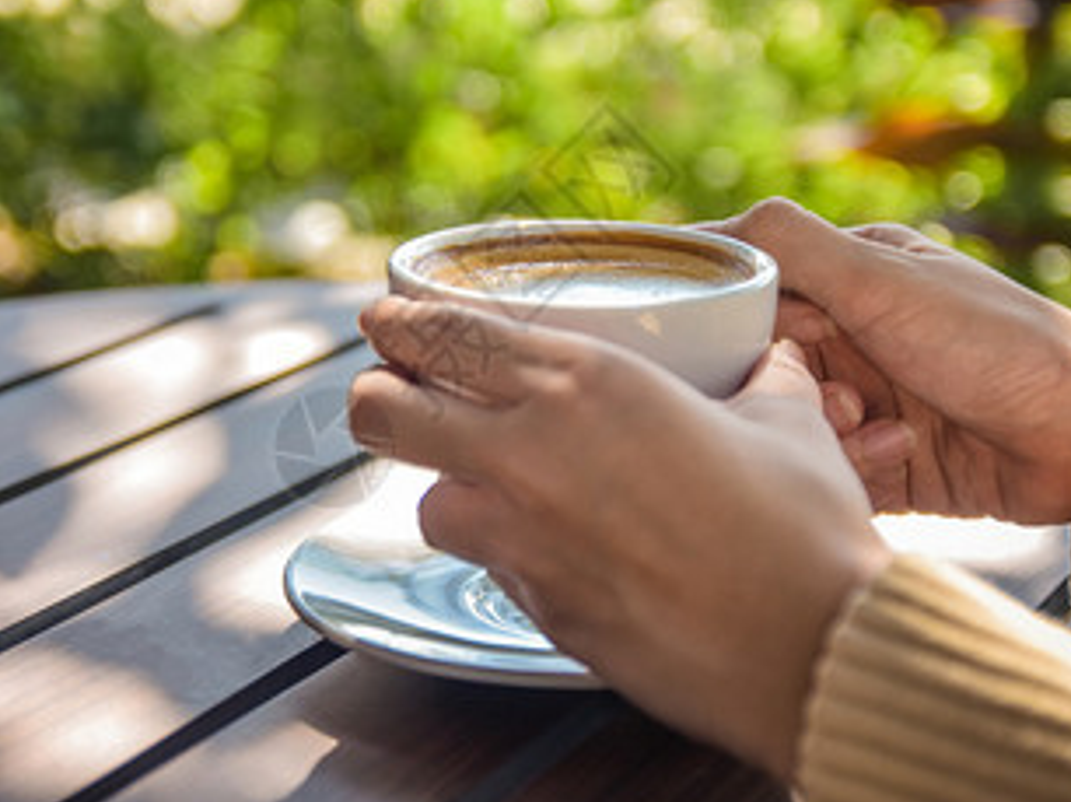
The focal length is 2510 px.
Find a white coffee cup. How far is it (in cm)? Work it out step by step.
Pixel: (610, 288)
Edges: (397, 250), (775, 316)
Span in the image = √((775 - 397)² + (316 - 250)²) = 384 px
Actual span ≈ 8.3 cm
Distance = focal length · actual span / span in the image = 2510 · 8.3 / 384 = 54.3 cm
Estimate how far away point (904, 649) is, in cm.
44.4
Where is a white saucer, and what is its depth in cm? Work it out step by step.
Pixel: (495, 639)
Edges: (292, 597), (1062, 562)
Span in the image = √((1062 - 292)² + (597 - 562)²) = 771 px
Actual span ≈ 16.4 cm
Distance = focal length · actual span / span in the image = 2510 · 16.4 / 771 = 53.4 cm
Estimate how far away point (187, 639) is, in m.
0.530
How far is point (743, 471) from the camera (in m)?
0.455
